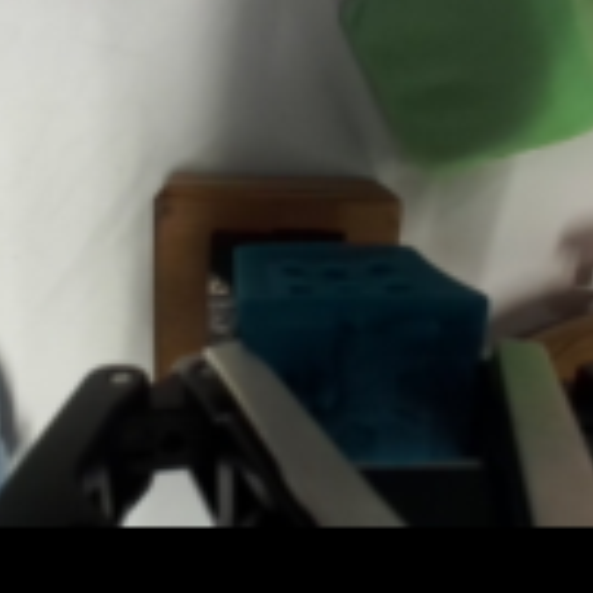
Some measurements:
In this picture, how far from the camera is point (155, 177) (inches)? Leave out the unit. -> 8
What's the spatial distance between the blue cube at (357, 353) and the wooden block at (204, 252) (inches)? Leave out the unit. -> 3
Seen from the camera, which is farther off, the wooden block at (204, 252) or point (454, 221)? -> point (454, 221)
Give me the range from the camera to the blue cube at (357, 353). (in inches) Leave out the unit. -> 5
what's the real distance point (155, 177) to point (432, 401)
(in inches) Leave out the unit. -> 6
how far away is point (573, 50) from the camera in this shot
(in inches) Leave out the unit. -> 7
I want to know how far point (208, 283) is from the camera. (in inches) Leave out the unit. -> 8
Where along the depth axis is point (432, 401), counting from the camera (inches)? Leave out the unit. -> 5
